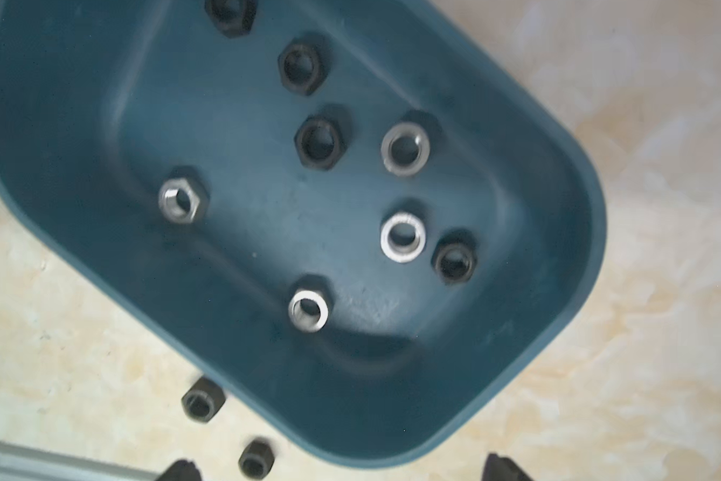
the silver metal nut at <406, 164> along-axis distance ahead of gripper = 126 mm
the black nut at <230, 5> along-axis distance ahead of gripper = 153 mm
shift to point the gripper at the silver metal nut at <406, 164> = Right: 31 mm, then up: 44 mm
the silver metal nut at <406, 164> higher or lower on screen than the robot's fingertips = Higher
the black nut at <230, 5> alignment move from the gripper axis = Left: 59 mm, then up: 112 mm
